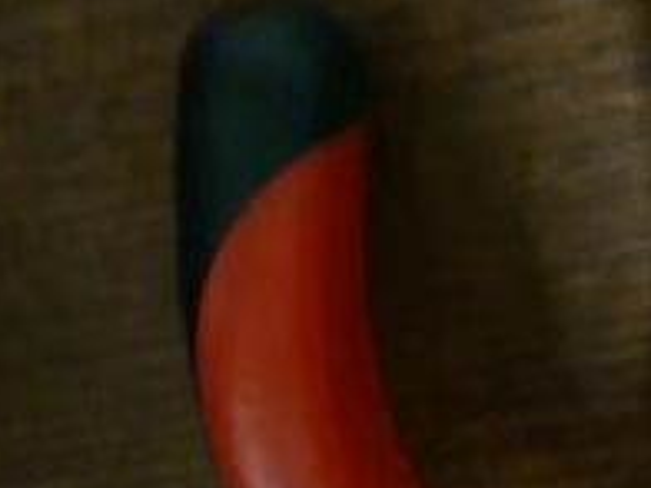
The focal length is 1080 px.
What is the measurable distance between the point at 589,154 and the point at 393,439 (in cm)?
2.5

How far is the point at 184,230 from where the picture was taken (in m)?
0.073

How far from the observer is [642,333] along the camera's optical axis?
3.05 inches

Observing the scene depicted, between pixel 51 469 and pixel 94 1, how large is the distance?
0.038 metres

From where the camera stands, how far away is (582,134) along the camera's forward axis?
7.5cm

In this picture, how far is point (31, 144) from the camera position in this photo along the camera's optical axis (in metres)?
0.087

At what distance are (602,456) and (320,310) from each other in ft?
0.087

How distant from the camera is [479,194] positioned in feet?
0.257

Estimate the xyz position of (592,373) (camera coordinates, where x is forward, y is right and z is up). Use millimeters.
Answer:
(80, 20, -10)

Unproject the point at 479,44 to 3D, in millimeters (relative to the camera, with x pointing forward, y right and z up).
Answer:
(75, 11, 14)

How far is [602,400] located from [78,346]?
41 mm

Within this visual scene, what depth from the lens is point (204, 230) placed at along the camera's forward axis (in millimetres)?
72

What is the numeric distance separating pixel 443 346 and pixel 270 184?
21 millimetres

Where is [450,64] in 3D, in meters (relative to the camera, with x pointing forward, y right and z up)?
(0.076, 0.009, 0.012)

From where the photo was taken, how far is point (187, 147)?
0.236ft

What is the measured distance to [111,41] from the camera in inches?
3.26

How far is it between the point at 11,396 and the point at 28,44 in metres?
0.028

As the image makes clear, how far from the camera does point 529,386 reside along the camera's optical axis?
3.20 inches
